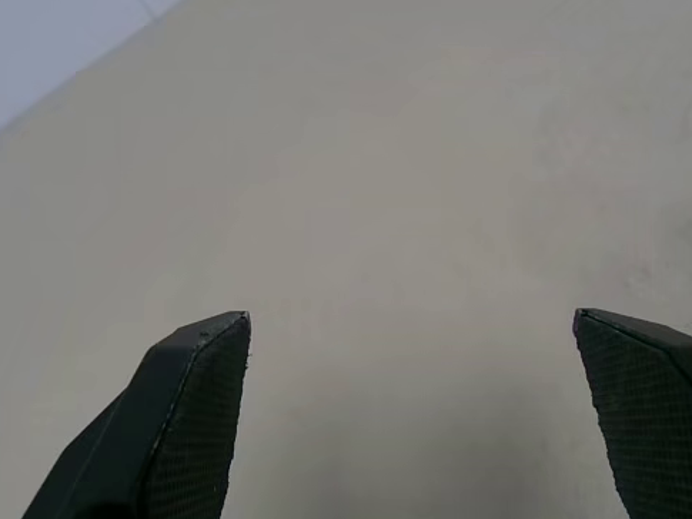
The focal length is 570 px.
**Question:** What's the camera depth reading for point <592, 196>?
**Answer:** 206 mm.

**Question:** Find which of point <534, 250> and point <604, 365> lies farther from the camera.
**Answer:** Point <534, 250>.

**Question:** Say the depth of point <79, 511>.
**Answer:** 56 mm.

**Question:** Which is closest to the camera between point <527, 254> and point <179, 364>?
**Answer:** Point <179, 364>.

